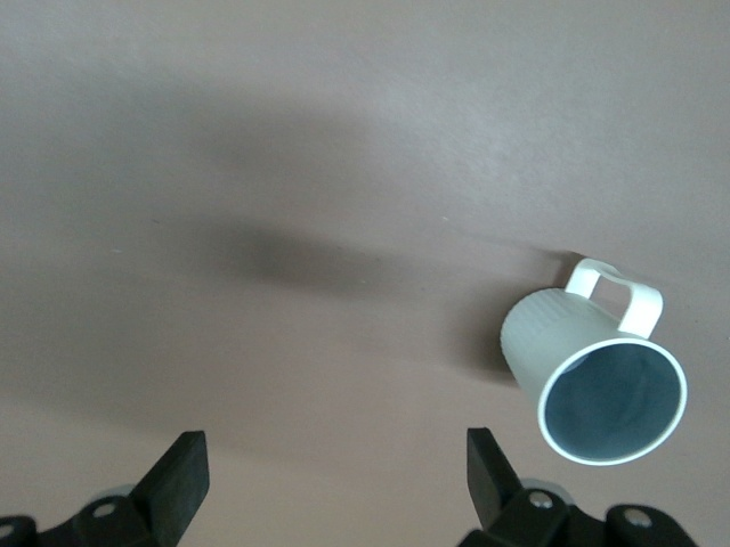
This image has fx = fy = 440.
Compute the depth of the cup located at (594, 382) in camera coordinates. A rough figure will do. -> 31 centimeters
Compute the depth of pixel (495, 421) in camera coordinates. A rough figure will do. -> 36 centimeters
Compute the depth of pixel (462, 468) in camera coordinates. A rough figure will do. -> 38 centimeters
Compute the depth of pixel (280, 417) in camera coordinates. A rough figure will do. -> 36 centimeters
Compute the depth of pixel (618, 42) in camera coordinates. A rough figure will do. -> 28 centimeters
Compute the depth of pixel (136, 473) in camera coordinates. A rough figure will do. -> 38 centimeters
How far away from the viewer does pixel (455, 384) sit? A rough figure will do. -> 35 centimeters
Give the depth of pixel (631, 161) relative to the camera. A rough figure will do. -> 30 centimeters
